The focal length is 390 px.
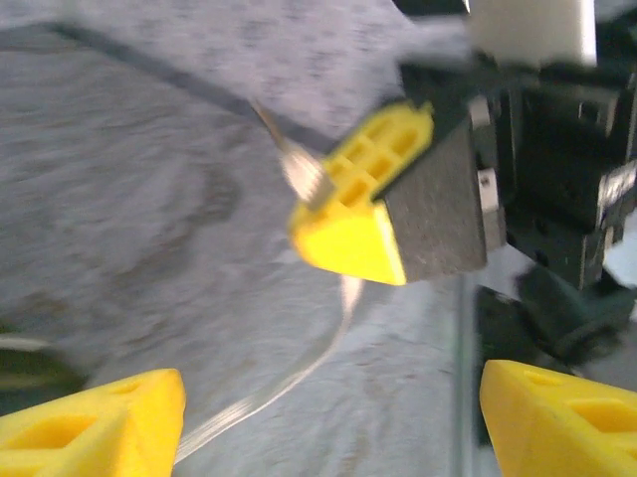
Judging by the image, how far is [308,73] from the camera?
61.7 cm

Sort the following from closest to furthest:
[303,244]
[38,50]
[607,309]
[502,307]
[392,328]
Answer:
[303,244]
[607,309]
[392,328]
[502,307]
[38,50]

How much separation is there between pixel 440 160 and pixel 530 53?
0.05 metres

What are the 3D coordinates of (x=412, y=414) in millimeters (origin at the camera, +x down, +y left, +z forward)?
(156, -79, 344)

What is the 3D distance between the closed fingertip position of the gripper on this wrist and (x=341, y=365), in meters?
0.28

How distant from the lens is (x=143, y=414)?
7.6cm

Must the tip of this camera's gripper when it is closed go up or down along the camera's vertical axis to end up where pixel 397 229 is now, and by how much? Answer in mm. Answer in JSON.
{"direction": "up", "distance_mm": 38}

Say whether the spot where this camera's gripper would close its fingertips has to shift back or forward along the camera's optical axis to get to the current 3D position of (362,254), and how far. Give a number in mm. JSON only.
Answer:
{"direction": "forward", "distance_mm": 38}

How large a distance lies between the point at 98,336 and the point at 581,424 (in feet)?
1.08

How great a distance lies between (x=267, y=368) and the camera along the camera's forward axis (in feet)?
1.09

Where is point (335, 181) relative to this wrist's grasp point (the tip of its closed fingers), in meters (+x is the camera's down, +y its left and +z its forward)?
(-0.056, -0.003, 0.048)

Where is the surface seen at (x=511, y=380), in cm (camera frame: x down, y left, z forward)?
(2.9, -3.9, 8.0)

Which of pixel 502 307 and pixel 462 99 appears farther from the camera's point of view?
pixel 502 307

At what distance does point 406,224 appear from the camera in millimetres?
124

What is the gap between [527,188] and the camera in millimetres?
137

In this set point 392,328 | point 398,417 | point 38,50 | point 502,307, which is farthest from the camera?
point 38,50

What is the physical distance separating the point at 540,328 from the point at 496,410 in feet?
0.98

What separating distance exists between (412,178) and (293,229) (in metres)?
0.05

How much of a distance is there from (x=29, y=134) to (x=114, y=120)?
0.318 feet

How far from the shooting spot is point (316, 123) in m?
0.66

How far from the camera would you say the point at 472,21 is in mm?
136

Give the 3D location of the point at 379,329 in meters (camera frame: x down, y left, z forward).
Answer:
(0.093, -0.058, 0.400)

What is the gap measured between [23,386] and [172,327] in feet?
0.40

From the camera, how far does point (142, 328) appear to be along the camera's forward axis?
0.32 m

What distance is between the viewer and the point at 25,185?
1.254ft

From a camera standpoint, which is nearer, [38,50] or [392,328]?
[392,328]

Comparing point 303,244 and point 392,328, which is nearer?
point 303,244
